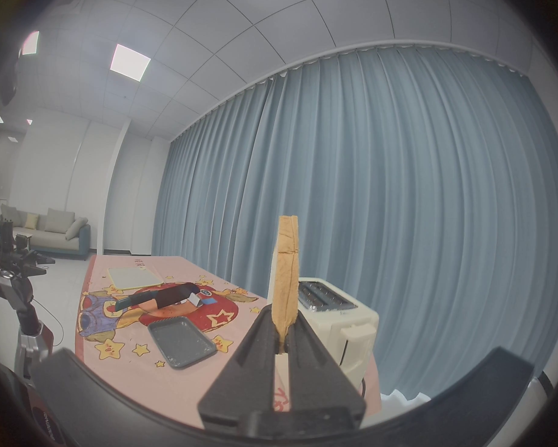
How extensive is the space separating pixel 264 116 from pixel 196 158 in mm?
1349

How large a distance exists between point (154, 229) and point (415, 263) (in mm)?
4464

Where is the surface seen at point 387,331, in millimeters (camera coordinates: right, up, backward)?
(649, -646, -704)

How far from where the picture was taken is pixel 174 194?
2540mm

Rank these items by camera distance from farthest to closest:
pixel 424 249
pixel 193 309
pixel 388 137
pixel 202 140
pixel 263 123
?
pixel 202 140 > pixel 263 123 > pixel 388 137 > pixel 424 249 > pixel 193 309

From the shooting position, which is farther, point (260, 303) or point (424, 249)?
point (424, 249)

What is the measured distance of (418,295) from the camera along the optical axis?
2.105ft

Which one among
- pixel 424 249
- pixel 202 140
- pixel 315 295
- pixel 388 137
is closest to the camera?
pixel 315 295

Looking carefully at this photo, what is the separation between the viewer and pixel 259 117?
57.70 inches

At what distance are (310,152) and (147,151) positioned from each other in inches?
160.34

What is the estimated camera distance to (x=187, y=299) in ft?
1.489

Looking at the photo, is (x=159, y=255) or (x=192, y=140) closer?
(x=192, y=140)

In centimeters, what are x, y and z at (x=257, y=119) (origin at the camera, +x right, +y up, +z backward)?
(-22.6, 108.7, -146.4)

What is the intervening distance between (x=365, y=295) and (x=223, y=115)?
8.697 ft

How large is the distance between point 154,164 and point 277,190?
3.645m

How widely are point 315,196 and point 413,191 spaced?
0.621m

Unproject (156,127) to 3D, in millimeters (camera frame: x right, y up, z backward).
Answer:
(-2709, 2122, -2605)

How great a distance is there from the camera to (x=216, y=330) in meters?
0.335

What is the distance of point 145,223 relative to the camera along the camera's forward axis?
3.023 meters

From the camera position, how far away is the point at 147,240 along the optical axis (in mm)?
3048

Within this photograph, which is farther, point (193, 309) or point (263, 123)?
point (263, 123)

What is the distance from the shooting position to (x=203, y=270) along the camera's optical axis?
2.638 feet

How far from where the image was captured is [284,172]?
119.4 centimetres
